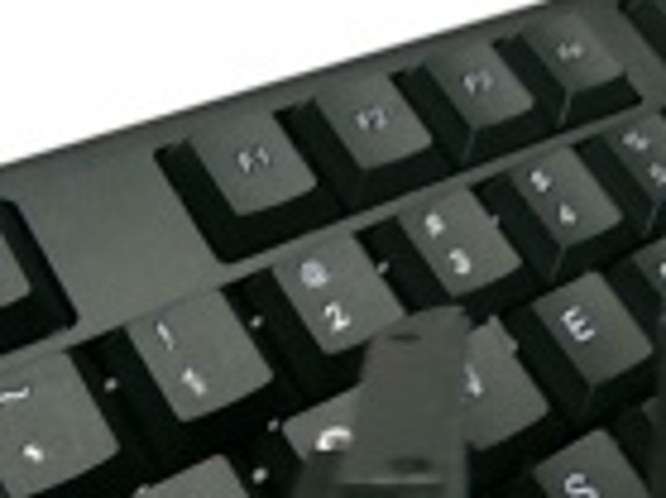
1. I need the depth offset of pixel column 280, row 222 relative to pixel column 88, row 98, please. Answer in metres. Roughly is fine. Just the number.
-0.03
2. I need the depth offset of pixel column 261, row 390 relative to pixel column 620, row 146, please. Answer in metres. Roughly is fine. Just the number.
-0.03
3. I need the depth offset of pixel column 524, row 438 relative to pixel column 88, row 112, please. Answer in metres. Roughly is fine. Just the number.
-0.04
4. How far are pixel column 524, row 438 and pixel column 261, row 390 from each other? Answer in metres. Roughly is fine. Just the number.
0.03
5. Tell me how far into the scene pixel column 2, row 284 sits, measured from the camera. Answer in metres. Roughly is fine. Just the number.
0.12
